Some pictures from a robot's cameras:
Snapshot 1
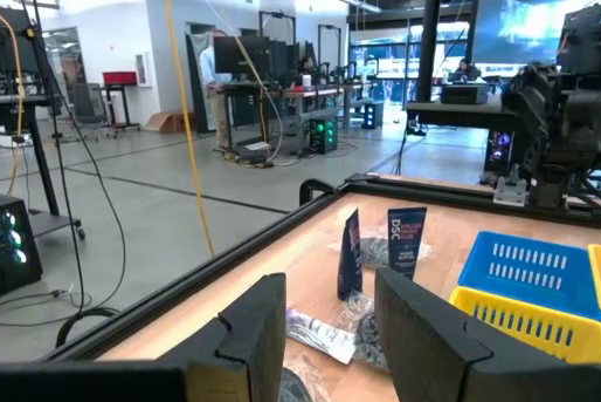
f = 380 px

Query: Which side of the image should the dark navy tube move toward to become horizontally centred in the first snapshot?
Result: left
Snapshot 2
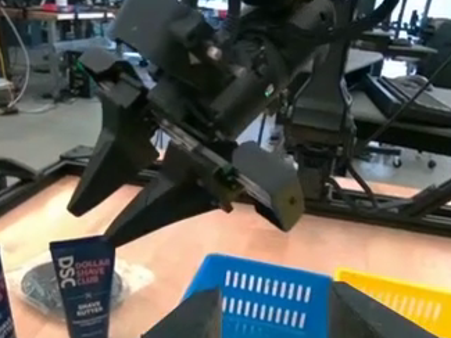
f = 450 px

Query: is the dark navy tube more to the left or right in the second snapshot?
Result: left
